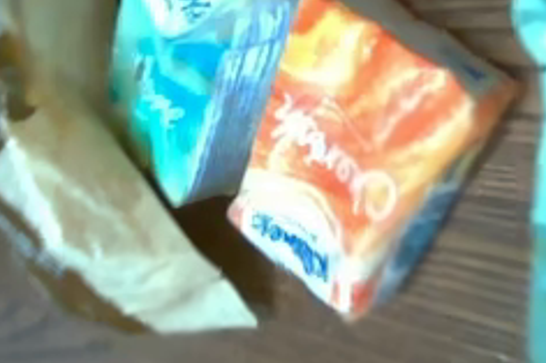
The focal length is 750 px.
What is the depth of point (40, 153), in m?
0.206
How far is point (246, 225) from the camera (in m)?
0.214
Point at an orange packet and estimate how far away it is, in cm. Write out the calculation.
Position in the image: (389, 102)
Edges: (271, 97), (453, 203)
Size in the image = sqrt((453 - 271)^2 + (203 - 97)^2) = 211 px
Physical size: about 5.2 cm
Depth = focal length * physical size / size in the image = 750 * 5.2 / 211 = 18.5 cm
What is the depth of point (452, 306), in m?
0.206
